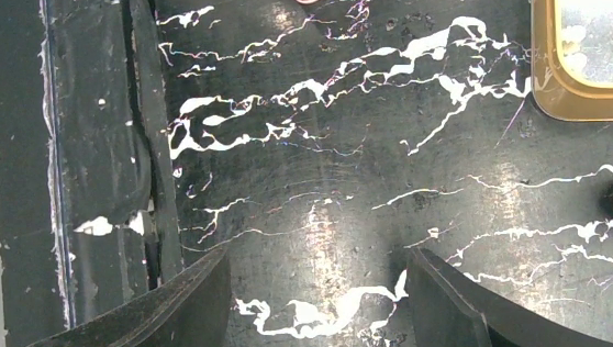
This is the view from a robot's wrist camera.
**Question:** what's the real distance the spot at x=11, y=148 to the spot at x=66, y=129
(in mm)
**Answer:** Best guess: 48 mm.

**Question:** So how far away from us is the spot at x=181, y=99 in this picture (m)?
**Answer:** The camera is 0.334 m from the spot at x=181, y=99.

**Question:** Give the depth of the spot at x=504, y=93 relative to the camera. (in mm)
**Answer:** I'd say 275 mm.

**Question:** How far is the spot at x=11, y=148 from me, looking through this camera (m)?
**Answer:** Maybe 0.367 m.

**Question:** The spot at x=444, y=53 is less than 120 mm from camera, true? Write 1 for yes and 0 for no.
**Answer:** 0

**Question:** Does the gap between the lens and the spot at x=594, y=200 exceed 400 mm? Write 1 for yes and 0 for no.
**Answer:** 0

